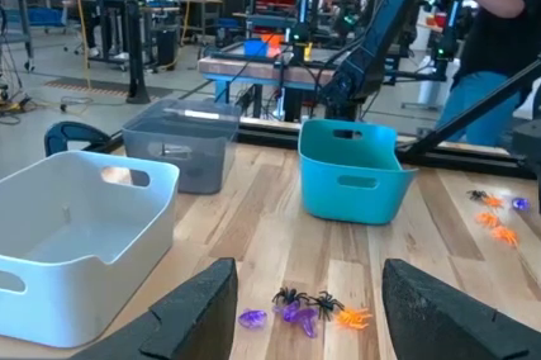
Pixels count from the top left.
Input: Which of the two, the white bin at x=41, y=251 or the black spider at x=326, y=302, is farther from the gripper's fingertips right now?
A) the black spider
B) the white bin
Output: B
Input: To get to the teal bin at x=356, y=180, must the white bin at x=41, y=251 move right or left in the picture?
A) right
B) left
Output: A
Input: After the gripper moves 70 cm in its pointing direction, are the fingertips short of the point level with the teal bin at x=356, y=180?
A) No
B) Yes
Output: A
Input: Ignoring left and right, is the white bin at x=41, y=251 up or down from the teal bin at x=356, y=180 in the picture?
A) up
B) down
Output: B
